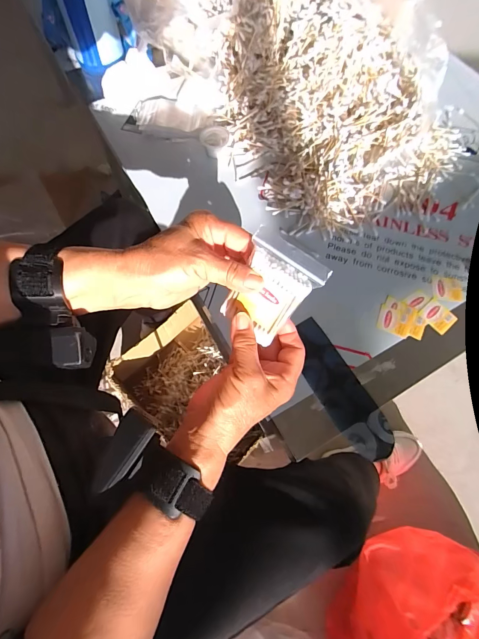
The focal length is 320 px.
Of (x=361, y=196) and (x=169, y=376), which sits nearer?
(x=361, y=196)

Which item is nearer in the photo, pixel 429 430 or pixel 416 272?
pixel 416 272

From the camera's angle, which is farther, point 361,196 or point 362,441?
point 361,196

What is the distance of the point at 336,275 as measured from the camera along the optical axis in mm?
482

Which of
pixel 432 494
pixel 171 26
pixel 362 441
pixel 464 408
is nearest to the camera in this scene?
pixel 362 441

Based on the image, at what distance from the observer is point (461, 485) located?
804 mm

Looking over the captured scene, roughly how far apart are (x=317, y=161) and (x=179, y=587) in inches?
23.84

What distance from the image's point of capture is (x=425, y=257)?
0.502m

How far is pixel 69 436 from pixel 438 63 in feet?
2.596

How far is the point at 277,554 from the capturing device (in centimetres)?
33.3

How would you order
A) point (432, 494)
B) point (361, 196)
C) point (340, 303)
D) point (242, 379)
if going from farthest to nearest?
point (432, 494)
point (361, 196)
point (340, 303)
point (242, 379)

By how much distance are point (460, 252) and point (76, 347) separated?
0.560 metres

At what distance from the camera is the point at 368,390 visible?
0.418 m

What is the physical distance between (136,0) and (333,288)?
619 mm

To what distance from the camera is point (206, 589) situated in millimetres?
318

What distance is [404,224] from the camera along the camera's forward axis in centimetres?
53.0

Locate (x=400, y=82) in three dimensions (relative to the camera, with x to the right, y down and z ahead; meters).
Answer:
(0.291, -0.429, 0.584)

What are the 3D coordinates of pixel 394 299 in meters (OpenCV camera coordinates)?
(0.226, -0.029, 0.469)

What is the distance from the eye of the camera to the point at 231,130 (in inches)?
22.62

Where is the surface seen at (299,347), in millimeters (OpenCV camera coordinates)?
(56, 26, 302)

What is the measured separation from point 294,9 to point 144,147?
1.243 feet

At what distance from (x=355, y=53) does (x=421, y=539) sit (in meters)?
0.934

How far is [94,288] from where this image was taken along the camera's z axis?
0.826ft
